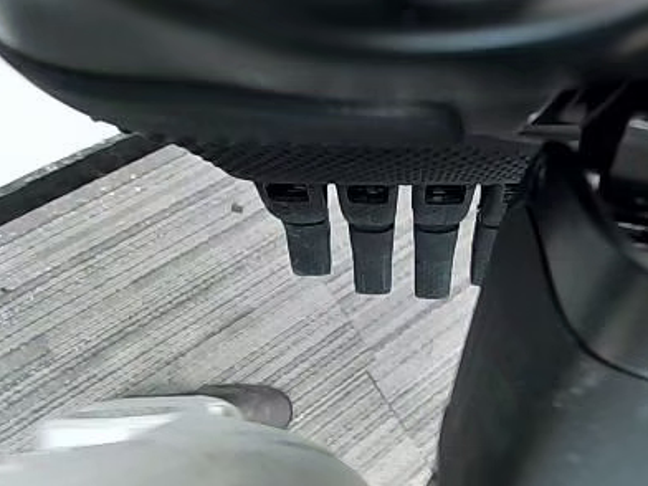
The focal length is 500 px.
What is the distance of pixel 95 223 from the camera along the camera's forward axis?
562 mm

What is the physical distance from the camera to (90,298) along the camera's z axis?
552 millimetres

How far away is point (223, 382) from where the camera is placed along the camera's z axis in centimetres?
55.2

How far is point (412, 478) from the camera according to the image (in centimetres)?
55.9

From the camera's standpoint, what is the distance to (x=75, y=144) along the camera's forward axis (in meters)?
0.572

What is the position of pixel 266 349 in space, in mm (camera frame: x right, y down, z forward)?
(-60, 116, 558)

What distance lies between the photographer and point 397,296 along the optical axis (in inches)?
22.77

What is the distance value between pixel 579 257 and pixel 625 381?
14mm

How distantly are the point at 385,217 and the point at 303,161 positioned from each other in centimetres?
5.5

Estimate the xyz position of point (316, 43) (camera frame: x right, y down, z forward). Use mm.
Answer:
(0, -21, 54)

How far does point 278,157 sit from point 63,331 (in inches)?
20.63

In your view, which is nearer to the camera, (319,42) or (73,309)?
(319,42)

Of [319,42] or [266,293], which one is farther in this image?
[266,293]

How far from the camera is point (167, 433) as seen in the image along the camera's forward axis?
5.06 inches

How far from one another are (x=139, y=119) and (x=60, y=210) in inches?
21.53

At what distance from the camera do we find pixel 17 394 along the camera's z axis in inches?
21.13

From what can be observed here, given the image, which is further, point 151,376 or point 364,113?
point 151,376

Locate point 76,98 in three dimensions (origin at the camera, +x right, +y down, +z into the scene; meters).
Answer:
(-0.029, -0.017, 0.068)

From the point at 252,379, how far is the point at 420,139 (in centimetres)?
52.1

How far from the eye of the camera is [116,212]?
0.565 meters

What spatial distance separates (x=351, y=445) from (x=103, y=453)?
1.589ft
